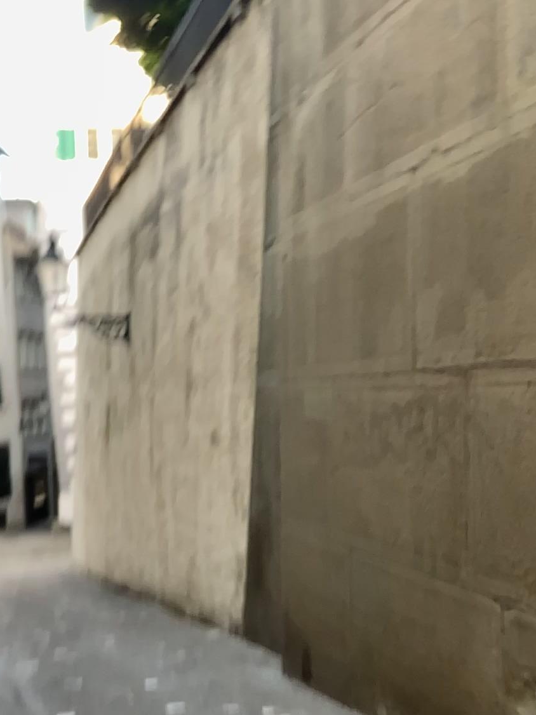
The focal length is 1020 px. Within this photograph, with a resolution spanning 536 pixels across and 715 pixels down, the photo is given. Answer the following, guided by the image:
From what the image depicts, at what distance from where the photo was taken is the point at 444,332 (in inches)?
160

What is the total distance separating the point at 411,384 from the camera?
14.3 feet

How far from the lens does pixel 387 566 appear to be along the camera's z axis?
15.4ft

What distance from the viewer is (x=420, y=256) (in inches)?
167

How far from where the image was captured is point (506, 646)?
144 inches

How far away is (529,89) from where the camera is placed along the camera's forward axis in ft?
11.3

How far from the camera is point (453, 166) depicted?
396 cm

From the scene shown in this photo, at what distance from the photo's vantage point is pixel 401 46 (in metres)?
4.43

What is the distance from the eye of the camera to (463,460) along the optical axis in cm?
393
